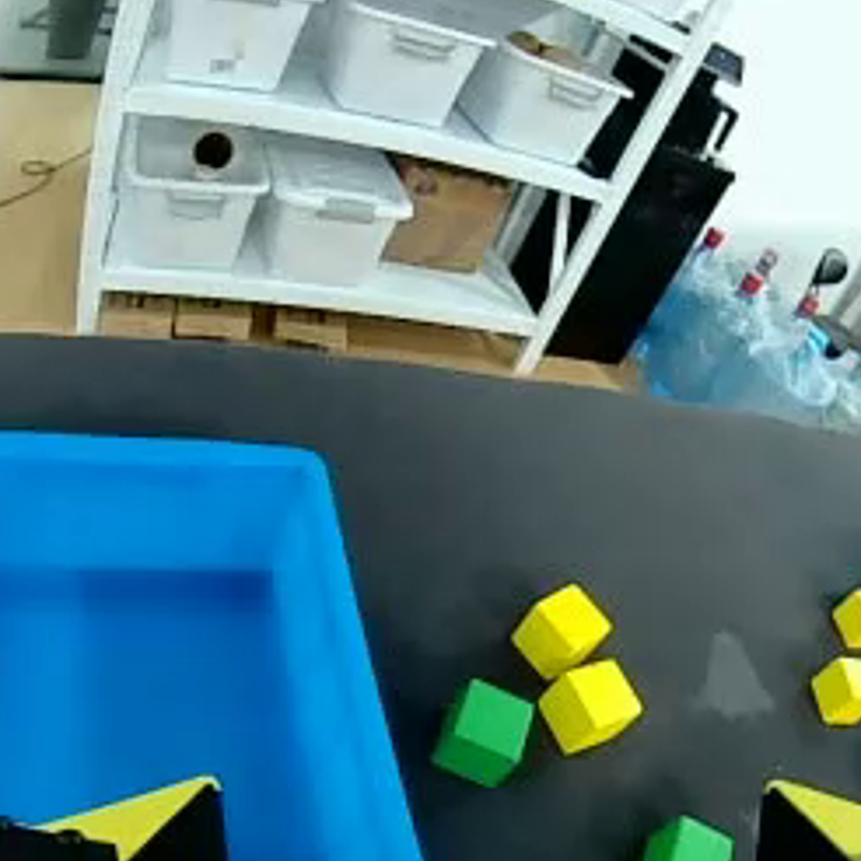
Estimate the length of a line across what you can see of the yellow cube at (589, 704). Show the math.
Physical size ~ 4.0 cm
Endpoints: (552, 725), (628, 683)
Size in pixels = sqrt((628 - 552)**2 + (725 - 683)**2) = 87 px
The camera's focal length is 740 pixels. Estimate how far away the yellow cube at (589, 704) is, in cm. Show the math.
Distance = focal length * physical size / size in pixels = 740 * 4.0 / 87 = 34.0 cm
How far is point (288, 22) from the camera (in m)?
1.09
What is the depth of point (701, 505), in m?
0.51
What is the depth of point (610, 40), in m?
1.67
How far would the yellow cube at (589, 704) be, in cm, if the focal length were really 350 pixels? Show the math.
Distance = focal length * physical size / size in pixels = 350 * 4.0 / 87 = 16.1 cm
